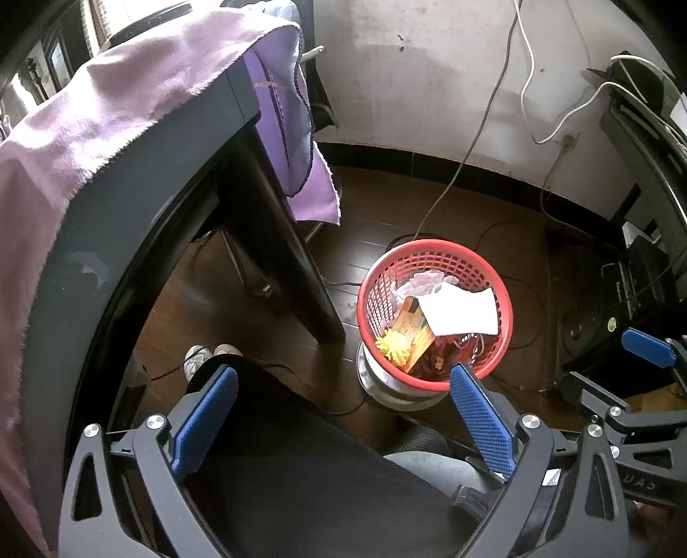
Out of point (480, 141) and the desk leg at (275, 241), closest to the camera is the desk leg at (275, 241).
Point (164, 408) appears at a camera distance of 694 millimeters.
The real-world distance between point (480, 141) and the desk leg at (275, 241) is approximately 857 millimeters.
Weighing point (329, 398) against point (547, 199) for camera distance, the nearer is point (329, 398).
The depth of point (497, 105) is 596 millimeters.
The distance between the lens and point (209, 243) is 995 millimeters.
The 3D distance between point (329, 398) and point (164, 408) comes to 596 millimeters.
